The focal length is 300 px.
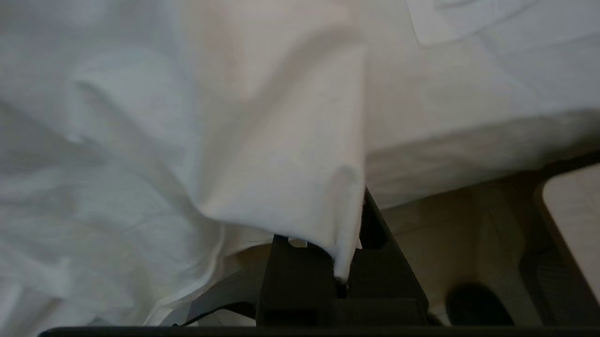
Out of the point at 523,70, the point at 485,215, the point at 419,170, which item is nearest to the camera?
the point at 523,70

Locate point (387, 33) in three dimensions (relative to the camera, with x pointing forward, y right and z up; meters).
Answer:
(0.281, 0.080, 0.127)

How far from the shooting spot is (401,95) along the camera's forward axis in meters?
0.28

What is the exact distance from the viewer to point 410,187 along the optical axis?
34.5 centimetres

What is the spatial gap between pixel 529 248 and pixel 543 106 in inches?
23.57

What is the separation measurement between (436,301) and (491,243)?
0.646ft

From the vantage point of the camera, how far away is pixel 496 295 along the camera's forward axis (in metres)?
0.72

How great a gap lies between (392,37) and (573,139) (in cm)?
20.2

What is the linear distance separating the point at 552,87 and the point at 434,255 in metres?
0.59

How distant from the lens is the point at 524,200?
72.2 cm

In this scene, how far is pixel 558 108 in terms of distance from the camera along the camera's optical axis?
0.843 feet

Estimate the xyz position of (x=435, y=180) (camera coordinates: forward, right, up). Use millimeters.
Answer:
(338, 150, -13)

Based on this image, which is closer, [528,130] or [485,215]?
[528,130]

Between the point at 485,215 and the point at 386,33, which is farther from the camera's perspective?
the point at 485,215

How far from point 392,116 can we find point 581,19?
16.2cm

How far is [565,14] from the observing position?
0.24 metres

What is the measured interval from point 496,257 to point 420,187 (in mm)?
542

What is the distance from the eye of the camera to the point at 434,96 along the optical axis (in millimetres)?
271

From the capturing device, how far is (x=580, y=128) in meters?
0.28

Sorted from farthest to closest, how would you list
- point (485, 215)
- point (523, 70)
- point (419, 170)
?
point (485, 215), point (419, 170), point (523, 70)

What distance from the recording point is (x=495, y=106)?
262 millimetres

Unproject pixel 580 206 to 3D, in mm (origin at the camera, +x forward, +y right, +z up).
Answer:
(262, 243, -33)
